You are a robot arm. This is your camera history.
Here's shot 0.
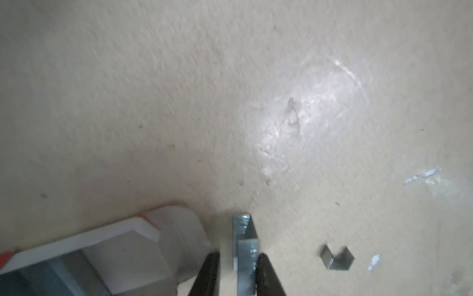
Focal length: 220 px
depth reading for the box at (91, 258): 0.084 m
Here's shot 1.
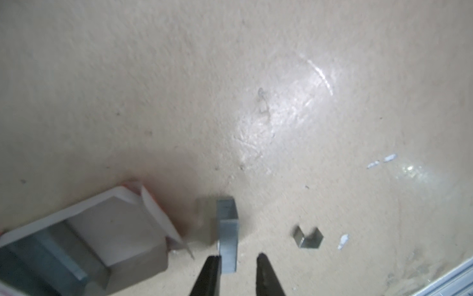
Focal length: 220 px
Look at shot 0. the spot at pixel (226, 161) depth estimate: 0.078 m
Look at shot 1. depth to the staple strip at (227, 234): 0.089 m
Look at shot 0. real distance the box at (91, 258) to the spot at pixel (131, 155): 0.045 m
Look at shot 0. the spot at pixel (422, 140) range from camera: 0.090 m
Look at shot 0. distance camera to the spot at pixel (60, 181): 0.072 m
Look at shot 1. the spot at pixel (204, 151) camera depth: 0.085 m
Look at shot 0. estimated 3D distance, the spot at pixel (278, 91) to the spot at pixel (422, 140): 0.068 m
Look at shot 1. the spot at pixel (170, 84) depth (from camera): 0.072 m
